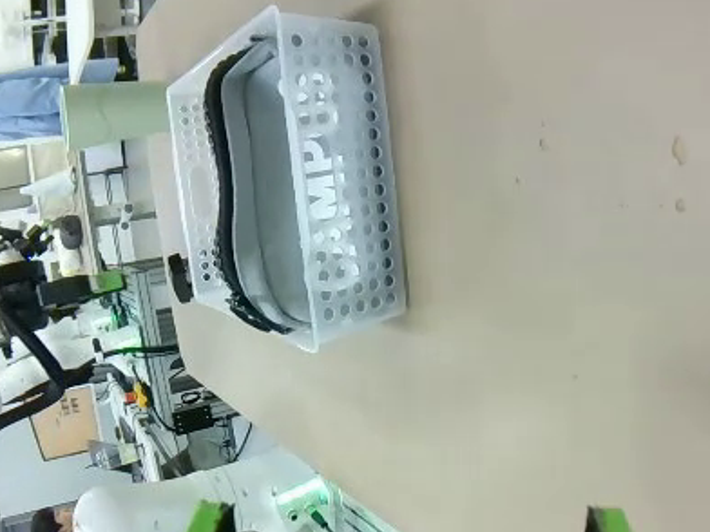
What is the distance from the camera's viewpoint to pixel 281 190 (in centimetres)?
43.5

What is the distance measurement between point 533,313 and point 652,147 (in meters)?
0.114

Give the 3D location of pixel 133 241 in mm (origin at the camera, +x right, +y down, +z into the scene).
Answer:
(-1068, -128, 3046)

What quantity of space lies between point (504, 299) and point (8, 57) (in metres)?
4.372

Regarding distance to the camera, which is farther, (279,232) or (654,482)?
(279,232)

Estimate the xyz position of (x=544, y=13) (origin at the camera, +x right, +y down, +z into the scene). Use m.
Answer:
(0.088, -0.121, 0.287)

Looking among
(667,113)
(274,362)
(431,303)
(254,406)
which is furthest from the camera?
(254,406)

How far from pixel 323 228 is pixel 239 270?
0.199ft

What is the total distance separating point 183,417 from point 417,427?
6.666 feet

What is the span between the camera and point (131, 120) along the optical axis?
0.790 meters

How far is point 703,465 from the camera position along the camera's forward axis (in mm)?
245

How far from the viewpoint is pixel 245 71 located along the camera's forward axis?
42.0 centimetres

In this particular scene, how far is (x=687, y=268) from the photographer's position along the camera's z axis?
24.4 centimetres

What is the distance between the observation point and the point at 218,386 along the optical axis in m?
0.931

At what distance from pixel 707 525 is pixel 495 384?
152 millimetres

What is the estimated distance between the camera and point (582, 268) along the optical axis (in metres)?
0.295

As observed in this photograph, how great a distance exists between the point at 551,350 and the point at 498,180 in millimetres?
93

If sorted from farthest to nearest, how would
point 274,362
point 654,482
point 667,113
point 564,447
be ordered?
point 274,362, point 564,447, point 654,482, point 667,113

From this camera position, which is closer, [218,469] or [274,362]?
[274,362]

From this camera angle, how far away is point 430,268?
1.343 feet

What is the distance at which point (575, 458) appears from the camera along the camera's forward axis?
1.038 ft

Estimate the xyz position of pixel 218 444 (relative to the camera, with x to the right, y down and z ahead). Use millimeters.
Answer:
(-552, 708, 2525)

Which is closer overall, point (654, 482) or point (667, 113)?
point (667, 113)
